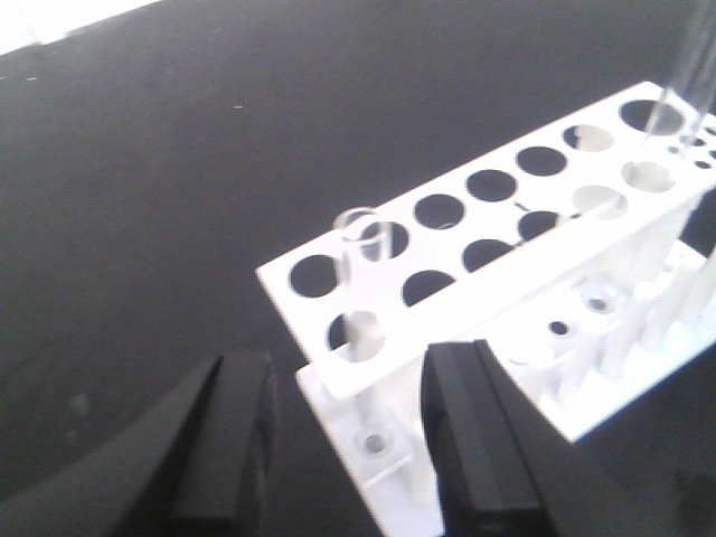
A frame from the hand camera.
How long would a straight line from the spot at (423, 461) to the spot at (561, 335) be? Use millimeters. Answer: 109 millimeters
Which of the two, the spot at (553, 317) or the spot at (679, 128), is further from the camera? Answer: the spot at (553, 317)
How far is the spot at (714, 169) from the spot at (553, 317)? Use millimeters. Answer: 106 millimeters
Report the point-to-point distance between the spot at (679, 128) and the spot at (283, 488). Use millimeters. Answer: 232 millimeters
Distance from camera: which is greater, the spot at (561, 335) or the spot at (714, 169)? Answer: the spot at (561, 335)
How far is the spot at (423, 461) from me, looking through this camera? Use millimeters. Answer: 244 millimeters
